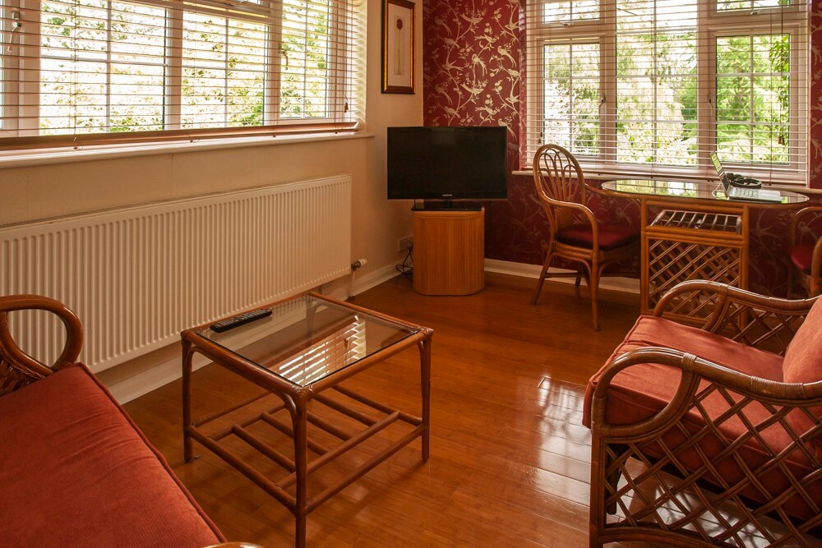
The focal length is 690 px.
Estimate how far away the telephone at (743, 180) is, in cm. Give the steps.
Opposite edges: (726, 178), (761, 184)
Physical size across the line of sight ≈ 17.7 cm
Apparent size = sqrt((761 - 726)^2 + (184 - 178)^2) = 36 px
Depth = focal length * physical size / apparent size = 690 * 17.7 / 36 = 339.2 cm
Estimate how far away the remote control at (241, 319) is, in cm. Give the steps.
Opposite edges: (210, 330), (271, 309)
Physical size across the line of sight ≈ 21.7 cm
Apparent size = sqrt((271 - 210)^2 + (330 - 309)^2) = 65 px
Depth = focal length * physical size / apparent size = 690 * 21.7 / 65 = 230.4 cm
